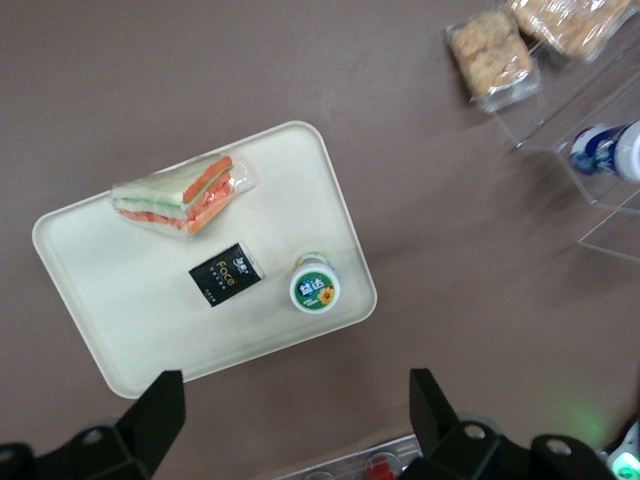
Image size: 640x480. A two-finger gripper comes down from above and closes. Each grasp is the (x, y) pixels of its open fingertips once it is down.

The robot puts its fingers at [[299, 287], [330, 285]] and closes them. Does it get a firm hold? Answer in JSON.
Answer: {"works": false, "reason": "too_narrow"}

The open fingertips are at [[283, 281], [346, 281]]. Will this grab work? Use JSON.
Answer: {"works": true}

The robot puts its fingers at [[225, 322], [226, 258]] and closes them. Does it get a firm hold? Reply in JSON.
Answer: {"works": false, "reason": "finger_hits_object"}

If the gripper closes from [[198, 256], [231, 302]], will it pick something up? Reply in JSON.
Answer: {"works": true}

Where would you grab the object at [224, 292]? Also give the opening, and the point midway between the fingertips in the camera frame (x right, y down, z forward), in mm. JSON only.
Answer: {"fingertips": [[216, 245], [241, 296]], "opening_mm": 73, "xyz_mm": [-120, 39, 490]}

